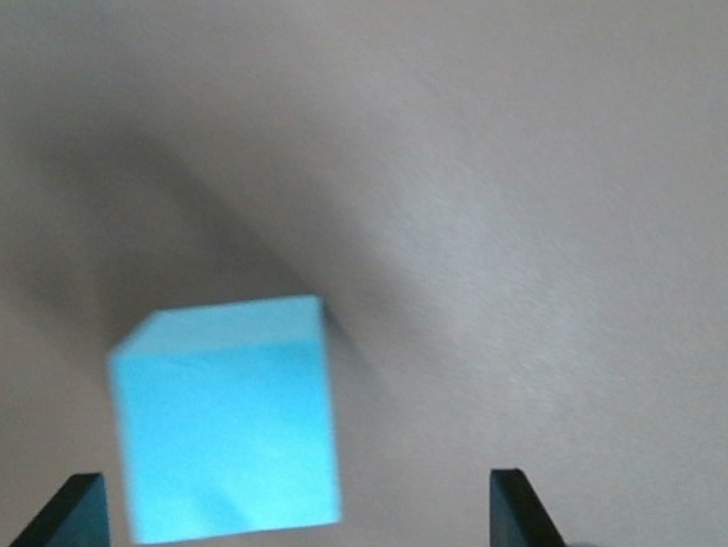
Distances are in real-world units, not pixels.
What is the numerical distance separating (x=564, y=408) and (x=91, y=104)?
0.213m

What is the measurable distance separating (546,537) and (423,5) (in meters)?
0.183

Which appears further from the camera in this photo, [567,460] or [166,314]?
[567,460]

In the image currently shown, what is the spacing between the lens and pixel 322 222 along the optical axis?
0.242 metres

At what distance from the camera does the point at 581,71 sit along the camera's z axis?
239 mm

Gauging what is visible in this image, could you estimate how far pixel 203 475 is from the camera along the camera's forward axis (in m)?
0.192

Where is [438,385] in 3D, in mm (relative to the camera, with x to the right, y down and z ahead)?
(29, 43, 255)

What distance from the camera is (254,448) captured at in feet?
0.629

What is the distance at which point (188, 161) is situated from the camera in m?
0.235

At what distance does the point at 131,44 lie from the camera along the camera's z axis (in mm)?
227

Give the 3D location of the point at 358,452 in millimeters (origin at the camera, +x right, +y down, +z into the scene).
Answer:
(-2, 69, 257)

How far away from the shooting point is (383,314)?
0.816ft

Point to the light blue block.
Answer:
(230, 416)

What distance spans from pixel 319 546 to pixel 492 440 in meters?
0.080

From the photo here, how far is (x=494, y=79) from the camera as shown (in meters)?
0.238

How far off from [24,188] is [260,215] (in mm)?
87

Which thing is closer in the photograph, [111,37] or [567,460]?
[111,37]
